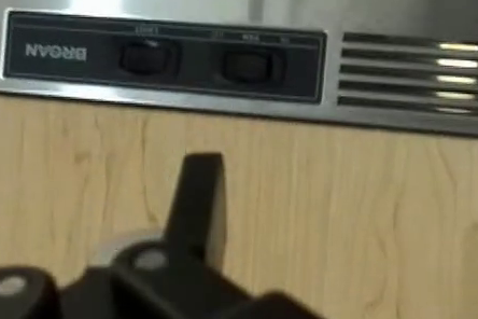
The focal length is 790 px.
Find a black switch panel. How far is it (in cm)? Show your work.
Location: (200, 60)
Edges: (4, 46), (322, 68)
Apparent size = √((322 − 4)² + (68 − 46)²) = 319 px
True size ≈ 14.3 cm
Depth = focal length × true size ÷ apparent size = 790 × 14.3 ÷ 319 = 35.4 cm
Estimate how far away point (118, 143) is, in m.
0.34
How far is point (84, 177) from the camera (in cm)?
34.7
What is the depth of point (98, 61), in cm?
34.4
